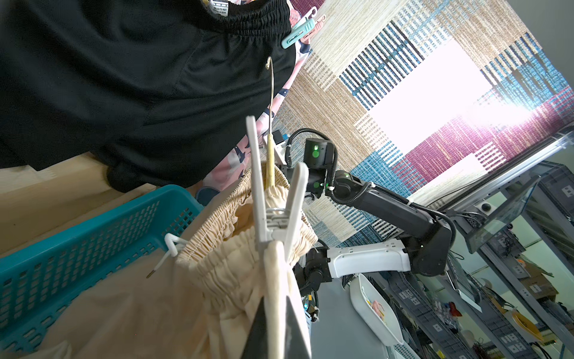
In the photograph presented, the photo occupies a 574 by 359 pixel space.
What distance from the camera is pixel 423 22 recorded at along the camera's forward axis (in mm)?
600

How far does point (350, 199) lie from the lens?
0.459 meters

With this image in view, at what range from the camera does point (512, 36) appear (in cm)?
56.5

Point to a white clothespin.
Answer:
[273,214]

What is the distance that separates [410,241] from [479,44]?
58.2 centimetres

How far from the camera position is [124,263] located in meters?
0.327

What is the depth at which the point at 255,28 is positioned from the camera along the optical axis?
276 millimetres

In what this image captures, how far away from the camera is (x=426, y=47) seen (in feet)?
2.013

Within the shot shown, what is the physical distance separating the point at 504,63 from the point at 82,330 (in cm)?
105.5

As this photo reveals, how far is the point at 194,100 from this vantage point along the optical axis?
31.1cm

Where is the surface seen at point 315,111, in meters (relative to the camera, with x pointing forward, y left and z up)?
(0.739, -0.138, 0.217)

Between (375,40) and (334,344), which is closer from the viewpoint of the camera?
(334,344)

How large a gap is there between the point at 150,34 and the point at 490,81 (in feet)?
2.882

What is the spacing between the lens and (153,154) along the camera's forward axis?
0.361 m

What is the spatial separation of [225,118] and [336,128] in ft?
1.643

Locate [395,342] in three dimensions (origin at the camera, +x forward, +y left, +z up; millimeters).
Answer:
(732, -429, -575)

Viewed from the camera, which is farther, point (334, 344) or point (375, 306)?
point (375, 306)

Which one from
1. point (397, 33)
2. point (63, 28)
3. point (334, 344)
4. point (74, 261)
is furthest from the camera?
point (397, 33)
